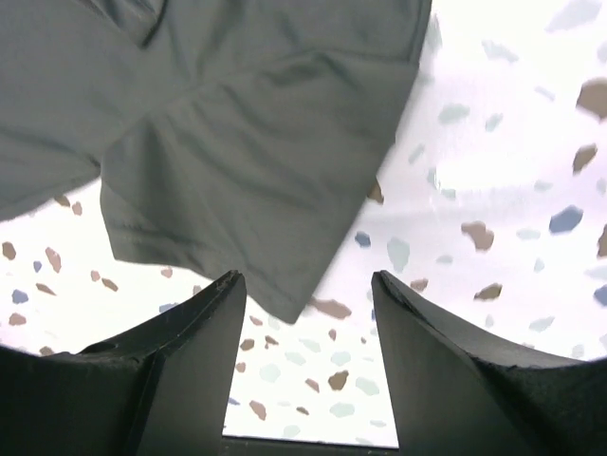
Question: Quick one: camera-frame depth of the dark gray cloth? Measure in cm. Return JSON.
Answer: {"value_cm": 20.3}

